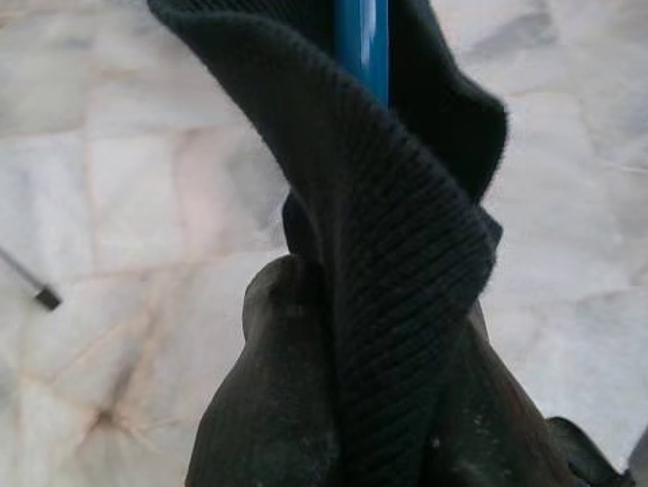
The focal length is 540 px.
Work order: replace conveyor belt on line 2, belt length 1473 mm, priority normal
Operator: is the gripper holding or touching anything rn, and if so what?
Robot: Yes, it's holding a piece of dark ribbed cloth between its fingers.
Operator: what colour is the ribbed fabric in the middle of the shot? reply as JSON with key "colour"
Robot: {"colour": "black"}
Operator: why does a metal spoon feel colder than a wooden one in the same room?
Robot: Metal conducts heat away from your hand faster than wood does.
Operator: Okay, how far behind the point at x=357, y=42 does the point at x=121, y=379 sit? [cm]
Robot: 66.4 centimetres
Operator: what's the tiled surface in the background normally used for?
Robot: walking on, as flooring
Operator: Has the blue bar at x=360, y=14 got more than 10 centimetres of space between it and the camera? (yes/no)
Robot: no
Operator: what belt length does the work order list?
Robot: 1473 mm
Operator: How far is the point at x=124, y=240 from me, looking through this camera? [cm]
Robot: 83.5 centimetres
